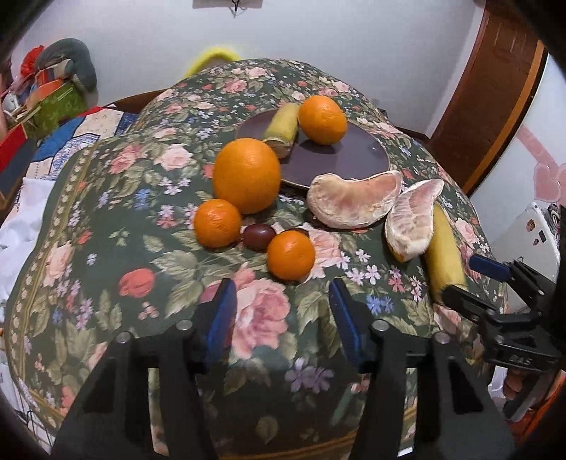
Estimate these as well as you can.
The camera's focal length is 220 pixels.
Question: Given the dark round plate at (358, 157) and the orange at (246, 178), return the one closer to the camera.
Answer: orange

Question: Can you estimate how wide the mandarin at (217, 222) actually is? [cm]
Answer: 3.5

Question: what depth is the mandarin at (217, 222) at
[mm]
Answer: 147

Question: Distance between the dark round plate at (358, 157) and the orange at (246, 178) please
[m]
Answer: 0.175

